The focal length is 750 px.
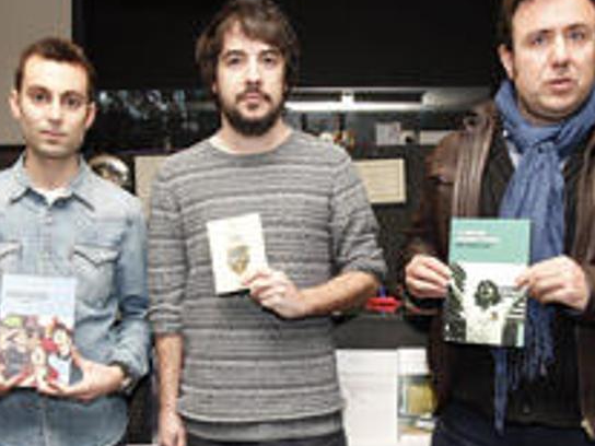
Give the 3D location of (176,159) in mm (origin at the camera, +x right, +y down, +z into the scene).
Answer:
(-299, -158, 1853)

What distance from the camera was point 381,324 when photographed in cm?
234

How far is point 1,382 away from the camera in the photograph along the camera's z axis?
1.71 m

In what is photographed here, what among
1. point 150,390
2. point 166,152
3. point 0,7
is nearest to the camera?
point 150,390

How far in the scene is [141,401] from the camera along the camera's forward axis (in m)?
2.31

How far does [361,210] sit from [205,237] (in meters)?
0.38

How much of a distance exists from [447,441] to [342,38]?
191 inches

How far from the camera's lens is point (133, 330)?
1.86m

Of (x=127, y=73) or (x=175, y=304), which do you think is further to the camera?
(x=127, y=73)

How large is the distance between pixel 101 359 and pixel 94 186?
1.41ft

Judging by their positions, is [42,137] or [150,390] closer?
[42,137]

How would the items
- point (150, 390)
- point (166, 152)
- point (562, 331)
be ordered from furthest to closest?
point (166, 152), point (150, 390), point (562, 331)

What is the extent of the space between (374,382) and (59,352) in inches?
39.6

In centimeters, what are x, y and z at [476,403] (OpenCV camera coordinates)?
(40, 40, 166)

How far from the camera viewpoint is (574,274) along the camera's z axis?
150 centimetres

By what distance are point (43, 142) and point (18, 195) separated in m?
0.15

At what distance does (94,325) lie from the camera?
182cm

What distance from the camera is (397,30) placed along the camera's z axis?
614 centimetres

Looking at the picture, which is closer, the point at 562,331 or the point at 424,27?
the point at 562,331

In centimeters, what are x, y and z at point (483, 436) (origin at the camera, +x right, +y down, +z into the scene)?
(41, 47, 165)

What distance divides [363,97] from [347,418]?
4.24 m

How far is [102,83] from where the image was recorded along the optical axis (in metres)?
6.17

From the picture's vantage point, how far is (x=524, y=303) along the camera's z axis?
62.2 inches
